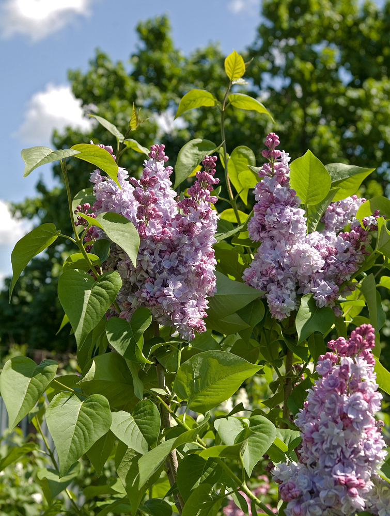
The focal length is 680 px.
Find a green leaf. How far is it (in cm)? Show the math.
Position in the image: (211, 379)
Opposite edges: (175, 392), (259, 366)
Apparent size = sqrt((259 - 175)**2 + (392 - 366)**2) = 88 px
Actual size ~ 8.3 cm
Distance from the camera = focal length * actual size / apparent size = 680 * 8.3 / 88 = 64.1 cm
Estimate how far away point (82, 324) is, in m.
0.622
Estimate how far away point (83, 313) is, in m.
0.627
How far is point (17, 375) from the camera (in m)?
0.635
